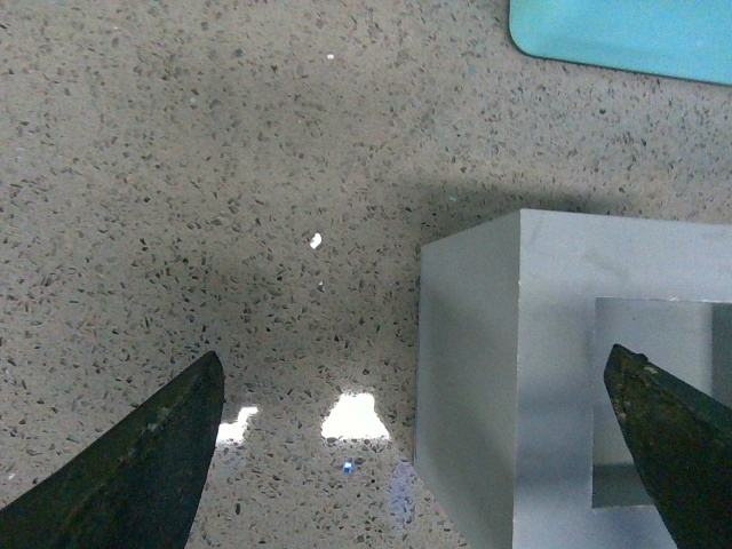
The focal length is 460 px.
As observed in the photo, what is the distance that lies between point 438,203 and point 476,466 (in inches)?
4.04

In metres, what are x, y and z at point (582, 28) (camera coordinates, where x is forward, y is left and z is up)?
(0.166, -0.080, 0.093)

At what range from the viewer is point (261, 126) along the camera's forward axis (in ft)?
0.569

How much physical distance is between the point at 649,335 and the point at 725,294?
0.021 m

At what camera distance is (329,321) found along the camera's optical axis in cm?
17.5

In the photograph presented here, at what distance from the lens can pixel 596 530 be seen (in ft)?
0.338

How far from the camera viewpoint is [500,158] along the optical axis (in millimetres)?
190

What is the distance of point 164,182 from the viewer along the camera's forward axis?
0.546 ft

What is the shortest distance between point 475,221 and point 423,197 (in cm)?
2.4

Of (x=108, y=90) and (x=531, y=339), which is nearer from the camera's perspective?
(x=531, y=339)

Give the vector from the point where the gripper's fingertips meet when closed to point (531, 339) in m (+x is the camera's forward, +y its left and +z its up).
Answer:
(0.002, -0.027, 0.005)

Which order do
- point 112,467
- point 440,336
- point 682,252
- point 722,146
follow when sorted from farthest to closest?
point 722,146, point 440,336, point 682,252, point 112,467

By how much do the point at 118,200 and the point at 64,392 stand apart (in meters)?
0.070

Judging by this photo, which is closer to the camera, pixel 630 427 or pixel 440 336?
pixel 630 427

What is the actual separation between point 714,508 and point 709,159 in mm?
192

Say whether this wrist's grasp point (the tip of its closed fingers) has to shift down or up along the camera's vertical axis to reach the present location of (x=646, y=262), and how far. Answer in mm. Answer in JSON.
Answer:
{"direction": "up", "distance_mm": 23}

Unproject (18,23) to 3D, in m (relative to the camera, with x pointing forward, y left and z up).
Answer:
(0.160, 0.122, 0.091)

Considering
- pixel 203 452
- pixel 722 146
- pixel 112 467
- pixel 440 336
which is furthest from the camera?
pixel 722 146

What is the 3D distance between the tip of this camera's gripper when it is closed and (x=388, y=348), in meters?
0.078

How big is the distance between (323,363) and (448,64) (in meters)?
0.132

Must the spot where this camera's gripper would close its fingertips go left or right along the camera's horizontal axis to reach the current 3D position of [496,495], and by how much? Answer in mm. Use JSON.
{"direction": "right", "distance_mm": 21}

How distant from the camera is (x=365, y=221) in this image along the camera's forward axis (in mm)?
179

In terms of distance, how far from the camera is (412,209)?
0.599 ft

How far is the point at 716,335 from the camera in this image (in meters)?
0.128

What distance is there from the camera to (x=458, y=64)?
18.9 centimetres

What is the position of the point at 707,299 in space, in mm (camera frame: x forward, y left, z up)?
(111, -84, -4)

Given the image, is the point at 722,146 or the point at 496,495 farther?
the point at 722,146
